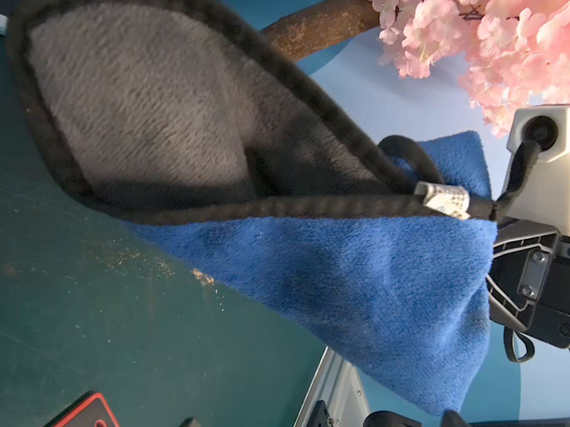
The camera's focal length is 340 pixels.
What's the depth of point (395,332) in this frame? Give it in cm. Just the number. 14.8
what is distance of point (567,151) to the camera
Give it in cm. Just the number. 19.3
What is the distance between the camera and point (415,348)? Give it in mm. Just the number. 151
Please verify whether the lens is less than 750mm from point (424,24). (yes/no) yes
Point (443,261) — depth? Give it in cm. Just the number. 13.6
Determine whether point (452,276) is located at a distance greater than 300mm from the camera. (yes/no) no
